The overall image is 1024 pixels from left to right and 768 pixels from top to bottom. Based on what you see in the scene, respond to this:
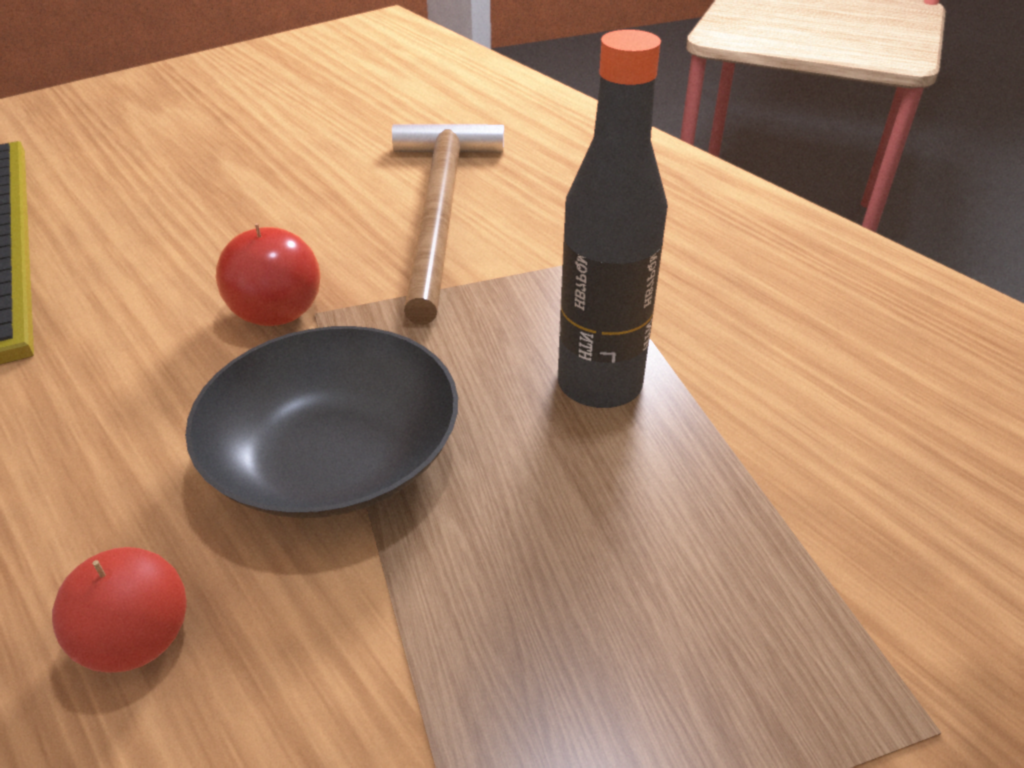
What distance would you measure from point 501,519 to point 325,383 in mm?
161

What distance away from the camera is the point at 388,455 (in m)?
0.519

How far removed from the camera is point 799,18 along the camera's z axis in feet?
5.295

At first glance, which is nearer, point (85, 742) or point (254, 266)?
point (85, 742)

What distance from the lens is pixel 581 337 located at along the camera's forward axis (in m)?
0.523

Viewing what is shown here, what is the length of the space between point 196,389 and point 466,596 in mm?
257

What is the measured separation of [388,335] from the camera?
21.81 inches

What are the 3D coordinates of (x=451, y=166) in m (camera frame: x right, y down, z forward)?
(-0.056, -0.201, 0.768)

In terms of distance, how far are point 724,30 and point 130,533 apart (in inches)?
57.47

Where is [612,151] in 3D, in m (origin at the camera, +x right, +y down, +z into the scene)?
(0.055, -0.126, 0.450)

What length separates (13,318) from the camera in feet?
2.007

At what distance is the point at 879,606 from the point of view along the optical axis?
1.453ft

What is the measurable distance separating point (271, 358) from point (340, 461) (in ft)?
0.297

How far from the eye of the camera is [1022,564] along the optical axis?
0.463 m

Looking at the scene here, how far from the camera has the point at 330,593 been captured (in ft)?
1.476

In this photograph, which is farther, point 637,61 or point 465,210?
point 465,210

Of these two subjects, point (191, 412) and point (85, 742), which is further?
point (191, 412)
